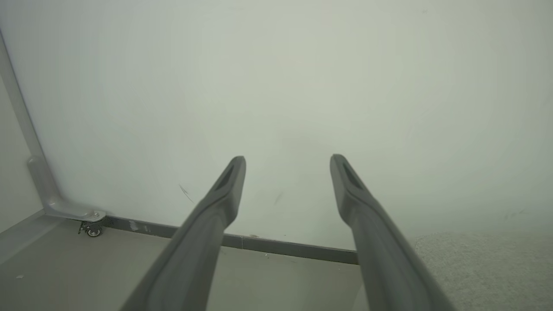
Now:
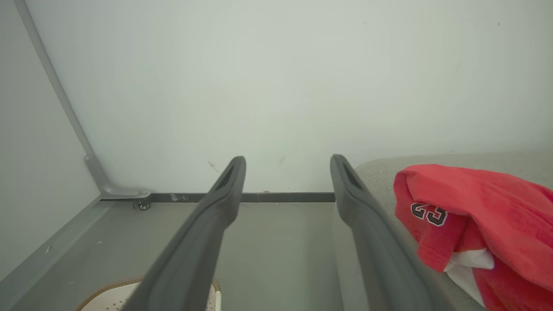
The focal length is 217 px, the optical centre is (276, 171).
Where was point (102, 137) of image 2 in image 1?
[53, 137]
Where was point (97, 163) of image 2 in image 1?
[44, 169]
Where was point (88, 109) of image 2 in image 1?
[40, 100]
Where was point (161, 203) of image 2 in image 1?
[117, 230]
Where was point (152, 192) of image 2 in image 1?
[106, 215]
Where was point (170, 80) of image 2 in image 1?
[141, 73]
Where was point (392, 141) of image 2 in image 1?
[436, 194]
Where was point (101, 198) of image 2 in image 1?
[43, 214]
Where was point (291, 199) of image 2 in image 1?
[286, 251]
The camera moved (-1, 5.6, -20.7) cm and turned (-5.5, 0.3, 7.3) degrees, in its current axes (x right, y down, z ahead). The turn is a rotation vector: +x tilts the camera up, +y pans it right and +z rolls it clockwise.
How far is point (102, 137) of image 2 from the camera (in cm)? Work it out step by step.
In image 1: (53, 137)
Lens distortion: too large to triangulate
Depth by eye ≈ 80.7 cm
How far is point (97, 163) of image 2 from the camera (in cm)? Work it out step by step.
In image 1: (44, 169)
Lens distortion: too large to triangulate
Depth by eye ≈ 84.9 cm
